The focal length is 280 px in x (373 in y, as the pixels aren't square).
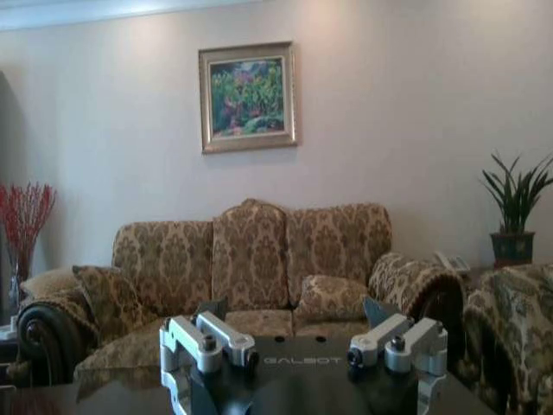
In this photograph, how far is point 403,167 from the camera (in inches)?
89.21

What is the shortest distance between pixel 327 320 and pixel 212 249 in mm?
939

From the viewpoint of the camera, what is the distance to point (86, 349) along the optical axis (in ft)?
4.790

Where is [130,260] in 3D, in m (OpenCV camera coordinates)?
(-1.060, 0.258, 2.007)

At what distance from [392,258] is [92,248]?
2.359 meters

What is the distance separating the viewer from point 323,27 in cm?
231.8

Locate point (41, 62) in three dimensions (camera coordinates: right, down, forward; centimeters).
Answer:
(-203.7, -96.7, 240.1)

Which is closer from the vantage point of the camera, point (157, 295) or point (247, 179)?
point (157, 295)

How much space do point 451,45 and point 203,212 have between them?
227.1cm

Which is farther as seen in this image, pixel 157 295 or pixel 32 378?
pixel 157 295

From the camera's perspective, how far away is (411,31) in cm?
228.2

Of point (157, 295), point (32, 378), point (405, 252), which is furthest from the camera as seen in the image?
point (405, 252)

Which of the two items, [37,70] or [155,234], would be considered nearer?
[155,234]

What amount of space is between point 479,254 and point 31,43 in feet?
13.027

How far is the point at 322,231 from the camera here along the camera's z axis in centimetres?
197.5

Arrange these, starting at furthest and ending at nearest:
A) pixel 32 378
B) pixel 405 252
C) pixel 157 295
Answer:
pixel 405 252, pixel 157 295, pixel 32 378

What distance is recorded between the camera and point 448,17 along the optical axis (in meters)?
2.270

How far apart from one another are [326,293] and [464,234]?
4.600 ft

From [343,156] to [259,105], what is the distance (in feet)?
2.486

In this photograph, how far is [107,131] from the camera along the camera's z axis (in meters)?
2.368

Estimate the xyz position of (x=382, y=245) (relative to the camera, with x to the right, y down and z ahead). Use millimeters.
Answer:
(718, 168, 1942)

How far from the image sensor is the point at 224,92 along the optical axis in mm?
2326

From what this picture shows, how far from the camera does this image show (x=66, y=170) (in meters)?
2.374
